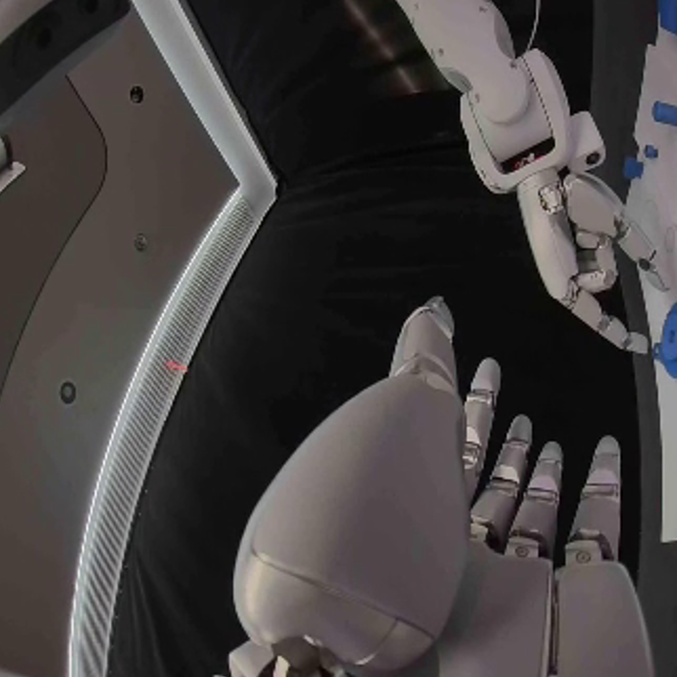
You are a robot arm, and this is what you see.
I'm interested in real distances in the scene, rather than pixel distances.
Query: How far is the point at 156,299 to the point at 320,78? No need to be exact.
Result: 114 cm
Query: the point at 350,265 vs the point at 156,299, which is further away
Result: The point at 156,299
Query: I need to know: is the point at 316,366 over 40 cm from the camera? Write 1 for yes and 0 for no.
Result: 1
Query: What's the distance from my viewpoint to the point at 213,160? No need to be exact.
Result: 145 cm
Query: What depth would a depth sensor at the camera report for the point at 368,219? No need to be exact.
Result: 113 cm
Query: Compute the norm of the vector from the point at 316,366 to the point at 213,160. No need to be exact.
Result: 118 cm
